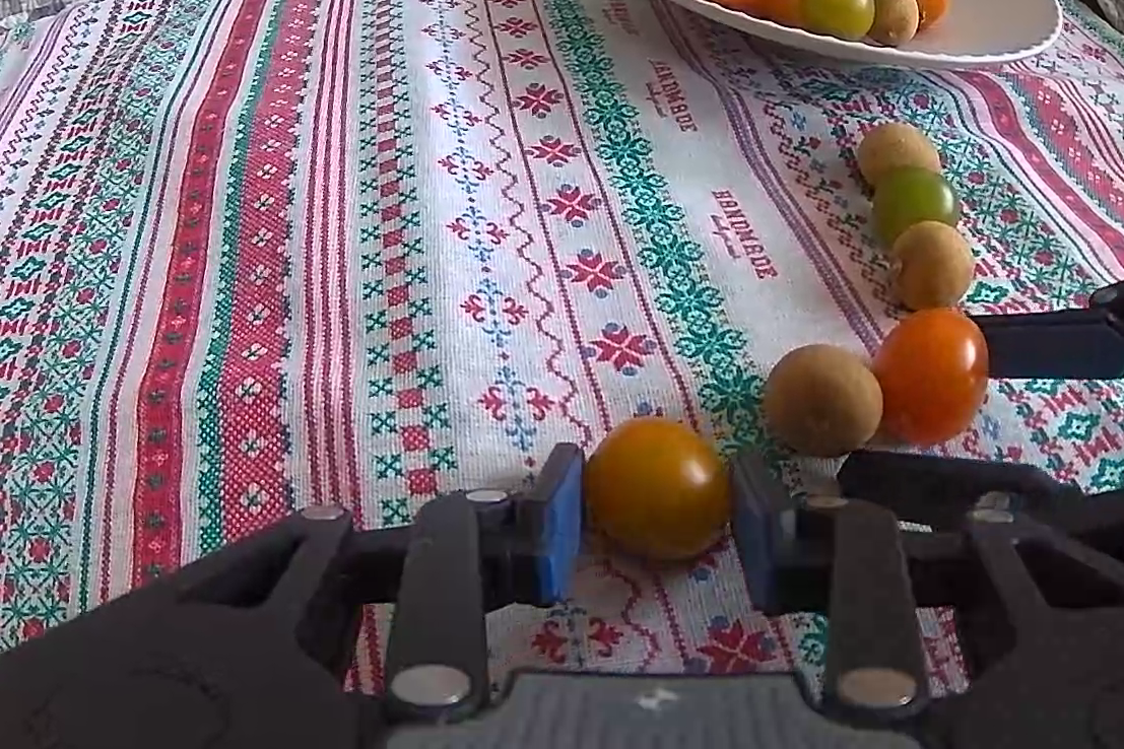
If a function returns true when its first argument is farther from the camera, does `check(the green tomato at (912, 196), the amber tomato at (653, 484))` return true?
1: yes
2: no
1
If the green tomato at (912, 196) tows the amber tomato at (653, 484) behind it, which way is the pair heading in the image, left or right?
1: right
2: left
1
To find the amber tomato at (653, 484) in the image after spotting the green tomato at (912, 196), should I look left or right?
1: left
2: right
1
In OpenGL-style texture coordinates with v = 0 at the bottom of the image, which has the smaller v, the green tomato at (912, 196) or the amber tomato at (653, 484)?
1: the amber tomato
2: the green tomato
1
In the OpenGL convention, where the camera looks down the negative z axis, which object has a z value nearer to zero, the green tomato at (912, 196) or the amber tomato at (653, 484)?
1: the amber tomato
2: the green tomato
1
